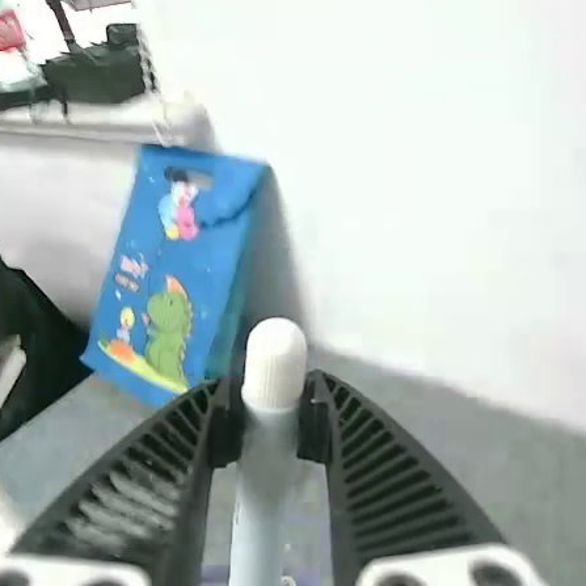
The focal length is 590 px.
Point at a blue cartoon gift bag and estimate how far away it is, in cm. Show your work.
Position in the image: (165, 320)
Edge pixels: (147, 402), (202, 154)
Span in pixels = √((202 - 147)² + (402 - 154)²) = 254 px
Physical span ≈ 26.9 cm
Distance from the camera = focal length · physical span / span in pixels = 590 · 26.9 / 254 = 62.5 cm
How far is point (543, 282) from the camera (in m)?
0.465
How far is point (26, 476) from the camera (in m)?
0.583
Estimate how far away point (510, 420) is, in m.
0.529
